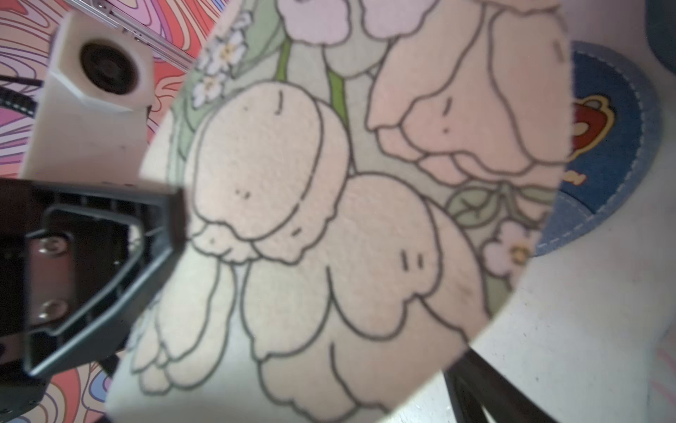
* **up-down alignment to the tulip-and-rabbit coaster at (362, 141), tool frame:** 7.6 cm up
* **gripper lateral delta to the tulip-and-rabbit coaster at (362, 141):** 0.8 cm right
